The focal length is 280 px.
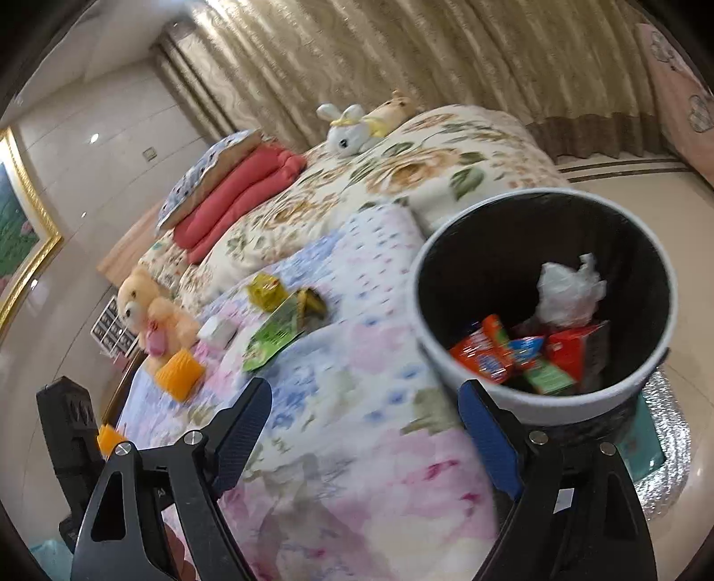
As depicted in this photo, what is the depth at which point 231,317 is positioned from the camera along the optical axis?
17.75 inches

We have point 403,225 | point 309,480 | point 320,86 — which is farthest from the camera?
point 320,86

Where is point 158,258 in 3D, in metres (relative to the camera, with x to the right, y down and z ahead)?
(-0.990, -0.233, 1.048)

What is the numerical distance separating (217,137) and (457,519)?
2172 mm

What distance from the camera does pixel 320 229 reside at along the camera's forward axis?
0.53 m

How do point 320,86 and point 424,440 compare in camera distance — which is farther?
point 320,86

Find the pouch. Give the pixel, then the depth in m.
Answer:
[277,333], 0.294 m

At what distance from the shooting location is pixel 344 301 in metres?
0.30

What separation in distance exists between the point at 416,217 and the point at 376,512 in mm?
401

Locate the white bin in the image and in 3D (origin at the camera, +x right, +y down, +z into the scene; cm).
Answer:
(526, 398), at (7.5, 4.2, 10.5)

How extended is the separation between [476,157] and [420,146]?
0.15 m

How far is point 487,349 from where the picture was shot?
0.20 meters

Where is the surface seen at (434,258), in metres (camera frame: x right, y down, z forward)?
(0.059, -0.039, 0.217)

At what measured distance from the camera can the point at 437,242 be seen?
0.22 m

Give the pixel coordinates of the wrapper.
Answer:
[268, 291]

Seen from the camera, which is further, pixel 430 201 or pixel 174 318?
pixel 174 318

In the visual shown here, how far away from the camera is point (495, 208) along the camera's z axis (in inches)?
8.58

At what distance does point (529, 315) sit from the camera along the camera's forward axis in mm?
266

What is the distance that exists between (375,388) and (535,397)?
120 millimetres

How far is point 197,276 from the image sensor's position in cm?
87.0
